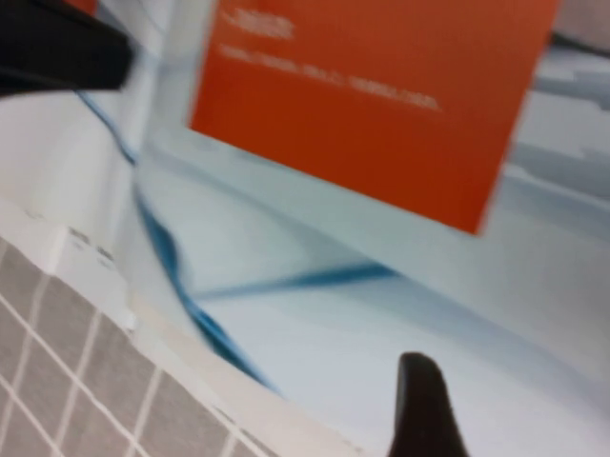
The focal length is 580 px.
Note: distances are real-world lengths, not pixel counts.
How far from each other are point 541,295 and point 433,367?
59 millimetres

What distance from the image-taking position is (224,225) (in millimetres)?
216

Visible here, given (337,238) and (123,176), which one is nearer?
(337,238)

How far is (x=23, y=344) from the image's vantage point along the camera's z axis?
309 mm

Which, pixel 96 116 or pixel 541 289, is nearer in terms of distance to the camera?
pixel 541 289

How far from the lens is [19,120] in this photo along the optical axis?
29.2 cm

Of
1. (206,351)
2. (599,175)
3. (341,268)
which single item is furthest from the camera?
(206,351)

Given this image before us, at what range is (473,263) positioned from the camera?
0.160m

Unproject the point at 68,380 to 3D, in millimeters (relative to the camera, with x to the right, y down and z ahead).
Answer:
(-114, 67, 282)

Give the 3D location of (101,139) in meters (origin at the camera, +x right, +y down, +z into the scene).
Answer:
(-0.093, -0.048, 0.269)

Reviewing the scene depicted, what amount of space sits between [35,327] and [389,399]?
20.7 cm

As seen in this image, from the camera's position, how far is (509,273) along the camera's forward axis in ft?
0.511

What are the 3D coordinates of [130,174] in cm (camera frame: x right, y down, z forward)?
(-7.6, -3.0, 25.4)

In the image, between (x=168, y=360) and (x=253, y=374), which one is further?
(x=168, y=360)

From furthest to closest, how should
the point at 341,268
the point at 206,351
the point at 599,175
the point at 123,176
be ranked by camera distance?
the point at 123,176 → the point at 206,351 → the point at 341,268 → the point at 599,175

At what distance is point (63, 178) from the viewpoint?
0.941 feet

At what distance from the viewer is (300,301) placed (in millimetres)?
193

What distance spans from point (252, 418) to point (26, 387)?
158 mm

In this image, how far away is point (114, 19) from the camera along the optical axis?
0.861ft

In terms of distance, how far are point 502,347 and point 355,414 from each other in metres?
0.052

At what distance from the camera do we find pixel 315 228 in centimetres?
18.9

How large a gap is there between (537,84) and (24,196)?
25.9cm

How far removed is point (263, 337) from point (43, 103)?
0.173 metres
